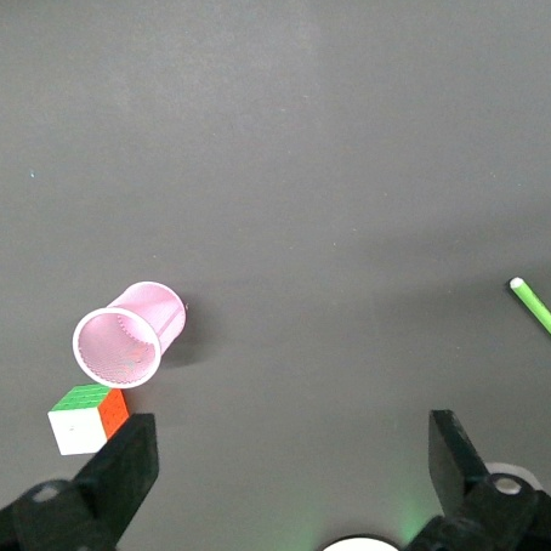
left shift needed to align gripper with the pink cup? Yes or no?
Yes.
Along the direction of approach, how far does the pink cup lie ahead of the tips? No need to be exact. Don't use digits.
Thirty-eight centimetres.
